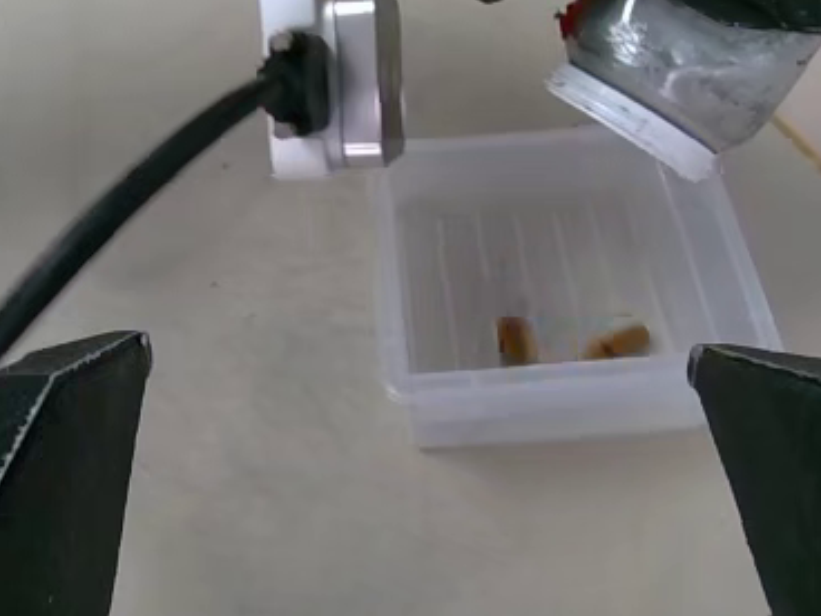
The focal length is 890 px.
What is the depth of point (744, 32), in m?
0.173
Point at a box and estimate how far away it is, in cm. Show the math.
Location: (565, 231)
Opposite edges: (377, 299), (755, 270)
Apparent size = √((755 − 377)² + (299 − 270)²) = 379 px
Real size ≈ 11.5 cm
Distance = focal length × real size ÷ apparent size = 890 × 11.5 ÷ 379 = 27.0 cm
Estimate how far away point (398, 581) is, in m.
0.223
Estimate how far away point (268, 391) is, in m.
0.256
